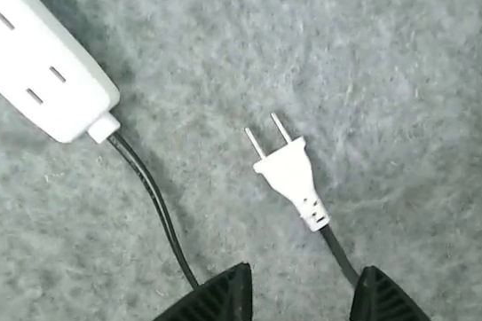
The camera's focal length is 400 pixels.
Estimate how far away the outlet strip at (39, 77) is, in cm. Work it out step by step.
Physical span ≈ 3.3 cm
Edges: (11, 104), (78, 42)
Apparent span = sqrt((78 - 11)^2 + (104 - 42)^2) = 91 px
Depth = focal length * physical span / apparent span = 400 * 3.3 / 91 = 14.5 cm
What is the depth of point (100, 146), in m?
0.171
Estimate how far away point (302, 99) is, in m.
0.173
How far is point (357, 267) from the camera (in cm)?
20.0
